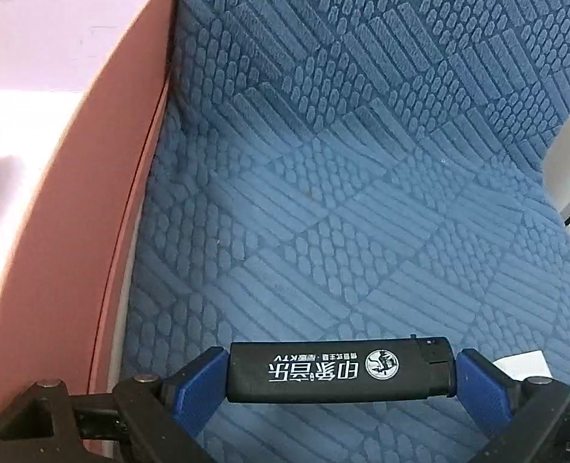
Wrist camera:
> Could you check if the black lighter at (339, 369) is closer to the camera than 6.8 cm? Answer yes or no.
No.
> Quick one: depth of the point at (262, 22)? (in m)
0.289 m.
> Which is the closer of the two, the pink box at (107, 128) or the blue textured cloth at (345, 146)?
The pink box.
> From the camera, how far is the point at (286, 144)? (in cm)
32.3 cm.
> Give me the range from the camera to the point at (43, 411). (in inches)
3.4 in.
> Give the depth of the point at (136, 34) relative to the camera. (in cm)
19.0 cm.
